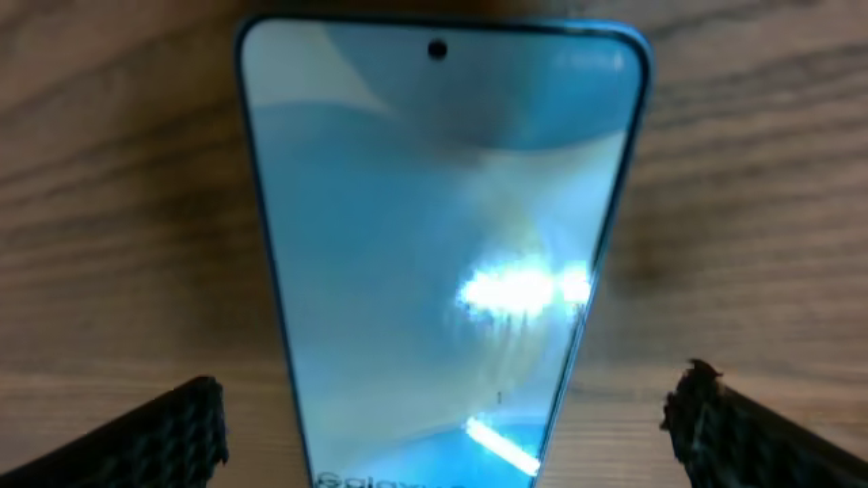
<question>camera view, up or down, to get the fingers pointed at the phone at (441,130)
a) up
b) down</question>
<answer>a) up</answer>
<question>How far ahead of the fingertips is the phone, measured along the gripper's pointing direction, in mm?</question>
<answer>15 mm.</answer>
<question>how much do we shift the wrist sideways to center the fingers on the phone
[mm]</question>
<answer>Right by 2 mm.</answer>
